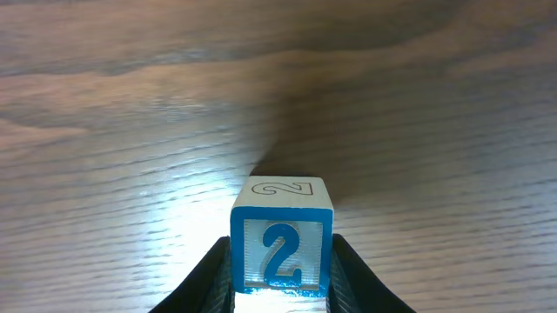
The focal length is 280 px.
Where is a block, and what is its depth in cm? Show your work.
Pixel: (283, 213)
Edge pixels: (231, 234), (332, 237)
Size in pixels = √((332 − 231)² + (237 − 234)²) = 101 px
Real size ≈ 2.9 cm
Distance from the camera = focal length × real size ÷ size in pixels = 280 × 2.9 ÷ 101 = 8.0 cm
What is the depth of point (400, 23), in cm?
9.4
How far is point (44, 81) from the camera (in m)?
0.11
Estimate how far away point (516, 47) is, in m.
0.09
